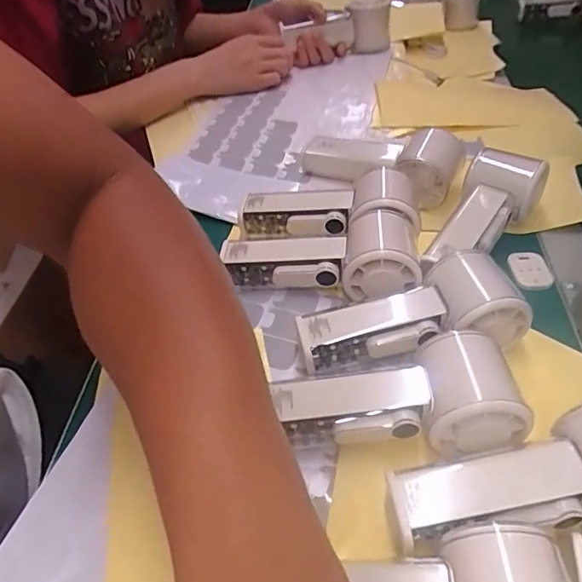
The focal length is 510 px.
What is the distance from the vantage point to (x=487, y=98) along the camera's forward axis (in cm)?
61.3

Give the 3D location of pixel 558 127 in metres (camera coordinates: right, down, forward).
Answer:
(0.282, -0.173, 0.527)

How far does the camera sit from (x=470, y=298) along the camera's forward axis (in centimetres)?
33.5

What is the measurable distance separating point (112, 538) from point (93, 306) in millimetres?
135

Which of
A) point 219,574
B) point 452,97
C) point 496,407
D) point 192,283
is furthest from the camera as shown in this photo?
point 452,97

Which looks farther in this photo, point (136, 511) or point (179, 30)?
point (179, 30)

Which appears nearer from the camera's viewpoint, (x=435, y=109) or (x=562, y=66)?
(x=435, y=109)

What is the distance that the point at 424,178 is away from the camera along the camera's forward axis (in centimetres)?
45.1

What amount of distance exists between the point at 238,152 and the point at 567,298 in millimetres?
351

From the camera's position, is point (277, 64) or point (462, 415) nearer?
point (462, 415)

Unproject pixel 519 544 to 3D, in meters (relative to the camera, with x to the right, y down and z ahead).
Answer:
(0.103, 0.114, 0.231)

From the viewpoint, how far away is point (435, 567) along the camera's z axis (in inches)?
9.68

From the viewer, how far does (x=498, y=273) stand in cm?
36.7

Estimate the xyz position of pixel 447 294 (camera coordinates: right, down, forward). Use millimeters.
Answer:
(108, 2, 350)

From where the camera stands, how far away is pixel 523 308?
1.088ft

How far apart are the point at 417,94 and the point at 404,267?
35.2cm

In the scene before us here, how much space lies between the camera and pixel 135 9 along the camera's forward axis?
623 mm

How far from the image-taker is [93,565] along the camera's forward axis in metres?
0.283

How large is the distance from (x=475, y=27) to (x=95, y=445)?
728 millimetres

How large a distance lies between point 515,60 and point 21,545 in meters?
0.946

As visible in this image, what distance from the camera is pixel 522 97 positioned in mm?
599

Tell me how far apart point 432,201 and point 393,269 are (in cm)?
14.0

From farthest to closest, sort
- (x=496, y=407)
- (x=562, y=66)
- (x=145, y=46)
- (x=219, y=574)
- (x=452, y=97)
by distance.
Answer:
(x=562, y=66) → (x=145, y=46) → (x=452, y=97) → (x=496, y=407) → (x=219, y=574)
